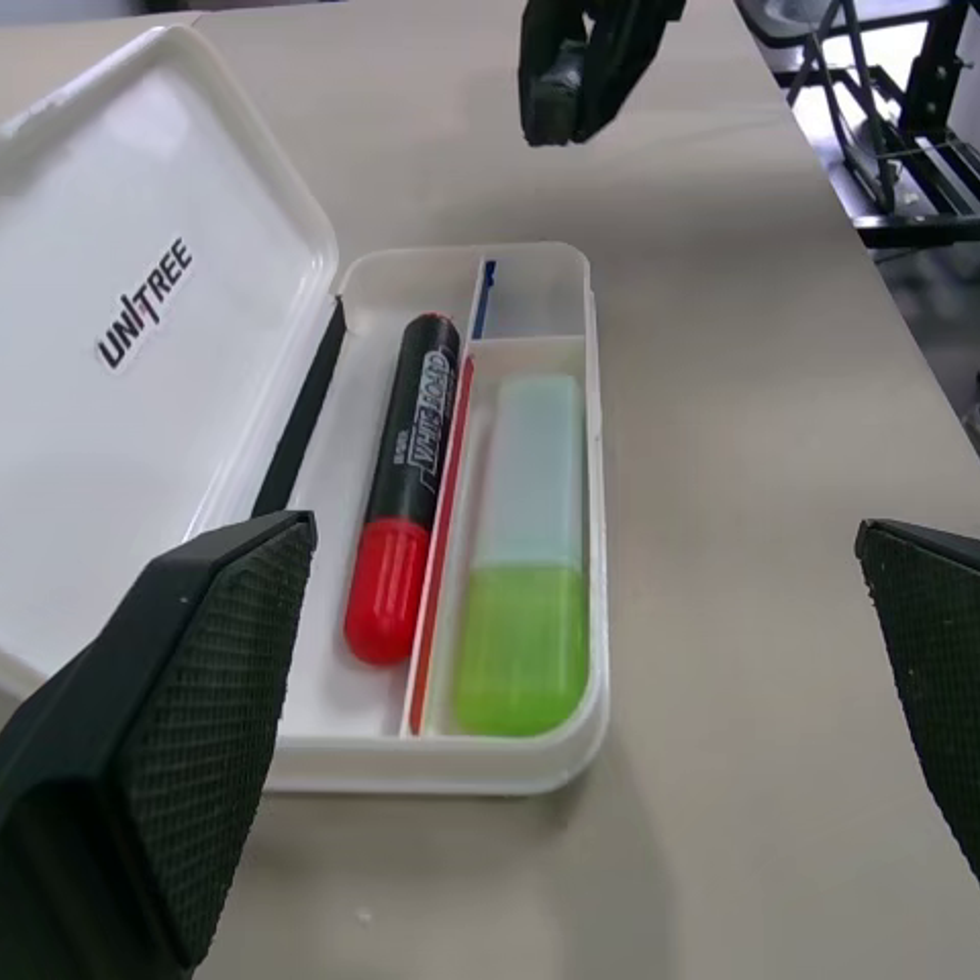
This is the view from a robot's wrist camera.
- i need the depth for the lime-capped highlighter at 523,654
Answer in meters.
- 0.151 m
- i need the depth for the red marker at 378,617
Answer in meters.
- 0.162 m
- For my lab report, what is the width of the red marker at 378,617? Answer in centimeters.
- 1.6 cm
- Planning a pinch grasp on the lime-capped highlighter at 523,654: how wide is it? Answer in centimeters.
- 2.4 cm
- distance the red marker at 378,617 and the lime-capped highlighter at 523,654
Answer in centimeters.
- 3.2 cm
